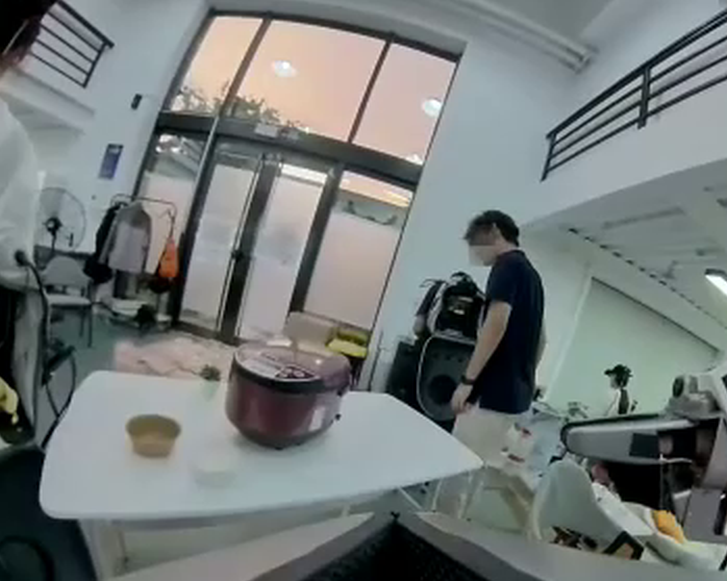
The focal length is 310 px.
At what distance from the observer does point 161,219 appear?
3.44 meters

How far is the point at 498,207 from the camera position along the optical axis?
3.33 m

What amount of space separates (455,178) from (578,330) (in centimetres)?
232.2

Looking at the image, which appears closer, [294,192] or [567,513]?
[567,513]

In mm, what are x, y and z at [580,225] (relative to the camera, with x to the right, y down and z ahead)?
(2315, -796, 3032)

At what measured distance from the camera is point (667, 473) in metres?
0.16

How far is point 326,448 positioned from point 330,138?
3.58m

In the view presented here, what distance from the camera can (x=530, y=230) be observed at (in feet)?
10.52

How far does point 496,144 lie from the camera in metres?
3.33

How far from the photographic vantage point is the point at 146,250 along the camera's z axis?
132.54 inches

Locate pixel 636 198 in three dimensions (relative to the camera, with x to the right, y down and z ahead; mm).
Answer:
(1802, -715, 1718)

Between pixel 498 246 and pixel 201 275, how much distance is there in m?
3.40

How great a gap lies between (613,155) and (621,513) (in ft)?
8.10

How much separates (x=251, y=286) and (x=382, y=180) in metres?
1.94

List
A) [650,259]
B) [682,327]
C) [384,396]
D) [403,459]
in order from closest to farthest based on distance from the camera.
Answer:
[403,459] → [384,396] → [650,259] → [682,327]

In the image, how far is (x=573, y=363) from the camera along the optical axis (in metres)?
3.33

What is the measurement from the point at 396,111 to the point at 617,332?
3.88 meters

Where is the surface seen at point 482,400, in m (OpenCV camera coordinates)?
(0.524, 0.477, 1.266)

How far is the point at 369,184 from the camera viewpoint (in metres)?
3.67

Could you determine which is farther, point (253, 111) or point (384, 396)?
point (253, 111)

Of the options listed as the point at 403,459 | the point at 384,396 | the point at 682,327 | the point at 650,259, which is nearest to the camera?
the point at 403,459

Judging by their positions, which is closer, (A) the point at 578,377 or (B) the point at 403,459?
(B) the point at 403,459

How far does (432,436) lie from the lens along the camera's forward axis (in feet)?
3.40
